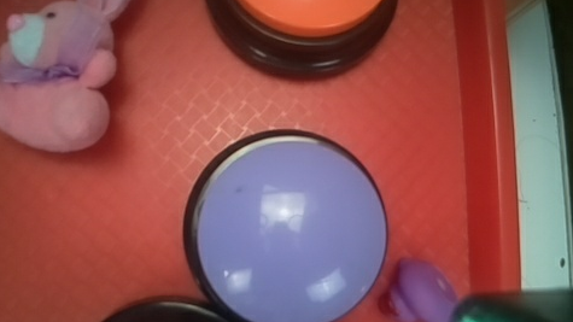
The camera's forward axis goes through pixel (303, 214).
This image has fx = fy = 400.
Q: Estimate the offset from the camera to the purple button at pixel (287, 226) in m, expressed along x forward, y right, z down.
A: (0.146, -0.006, 0.004)
